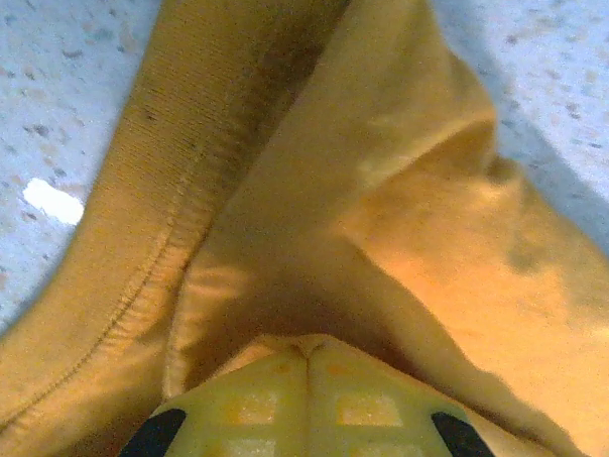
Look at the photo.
Of the surface at x=343, y=140 and the surface at x=136, y=326, the one in front from the camera's view is the surface at x=343, y=140.
Depth comparison of the surface at x=112, y=80 and the surface at x=532, y=244: the farther is the surface at x=532, y=244.
From the surface at x=532, y=244 to the surface at x=136, y=326 it is four inches.
The depth at the surface at x=200, y=216 is four inches.
